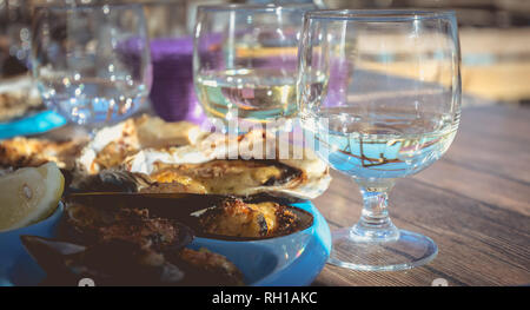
Estimate how far the dark shell @ (180, 208) lies from the wine glass @ (378, 114) in the physical scene.
About 4.3 inches
Compute the depth of the baked oyster with cheese @ (204, 160) in camera coordinates.
About 17.6 inches
closest to cam between the spot at pixel (243, 14) and the wine glass @ (378, 114)?
The wine glass @ (378, 114)
Camera-to-mussel @ (189, 215) range?
About 14.8 inches
Distance from the spot at pixel (310, 74) to the mussel @ (189, 215)?
About 3.3 inches
